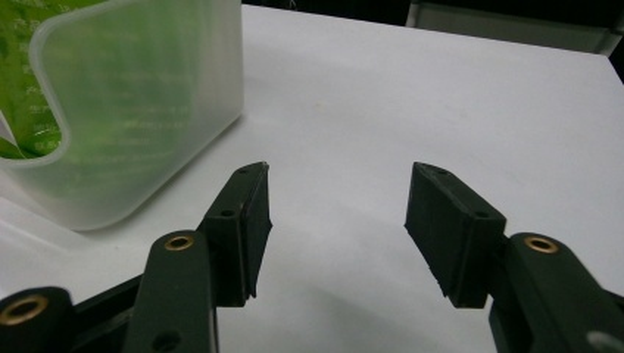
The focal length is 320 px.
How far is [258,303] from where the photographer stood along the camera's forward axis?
12.6 cm

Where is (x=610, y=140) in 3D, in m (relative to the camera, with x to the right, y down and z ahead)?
(0.197, -0.024, 0.210)

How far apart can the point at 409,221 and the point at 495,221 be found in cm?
3.6

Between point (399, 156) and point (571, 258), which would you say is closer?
point (571, 258)

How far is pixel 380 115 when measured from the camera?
0.746 ft

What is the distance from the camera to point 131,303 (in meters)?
0.07

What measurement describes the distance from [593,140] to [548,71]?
10.6cm

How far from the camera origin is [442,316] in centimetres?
12.3

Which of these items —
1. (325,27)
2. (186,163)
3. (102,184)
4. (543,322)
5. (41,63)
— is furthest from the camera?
(325,27)

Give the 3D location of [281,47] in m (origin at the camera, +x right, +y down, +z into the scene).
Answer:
(-0.029, -0.127, 0.316)

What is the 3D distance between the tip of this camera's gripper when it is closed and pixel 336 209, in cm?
5.1

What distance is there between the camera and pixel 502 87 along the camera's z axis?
260 mm

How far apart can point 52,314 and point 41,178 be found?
0.276ft

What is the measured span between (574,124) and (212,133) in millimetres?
246

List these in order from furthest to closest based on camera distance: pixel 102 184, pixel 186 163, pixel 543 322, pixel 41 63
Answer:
pixel 186 163 > pixel 102 184 > pixel 41 63 > pixel 543 322

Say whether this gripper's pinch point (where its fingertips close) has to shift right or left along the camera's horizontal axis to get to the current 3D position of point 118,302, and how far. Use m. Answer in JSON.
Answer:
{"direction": "left", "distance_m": 0.049}

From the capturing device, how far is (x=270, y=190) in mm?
172

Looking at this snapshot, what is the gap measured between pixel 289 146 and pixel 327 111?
0.05 meters

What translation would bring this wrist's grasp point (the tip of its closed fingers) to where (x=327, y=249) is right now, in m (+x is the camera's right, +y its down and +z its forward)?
(-0.002, 0.027, 0.032)

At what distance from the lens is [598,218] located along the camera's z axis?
0.16 metres

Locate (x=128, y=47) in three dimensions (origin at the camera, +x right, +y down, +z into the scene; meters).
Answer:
(-0.069, -0.048, 0.119)

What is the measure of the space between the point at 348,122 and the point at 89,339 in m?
0.19

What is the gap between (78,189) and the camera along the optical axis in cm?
12.5

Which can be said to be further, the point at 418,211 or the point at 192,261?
the point at 418,211

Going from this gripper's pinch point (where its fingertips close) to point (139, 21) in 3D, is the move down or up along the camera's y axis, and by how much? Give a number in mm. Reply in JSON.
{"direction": "up", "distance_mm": 65}

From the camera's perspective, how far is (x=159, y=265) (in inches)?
2.48
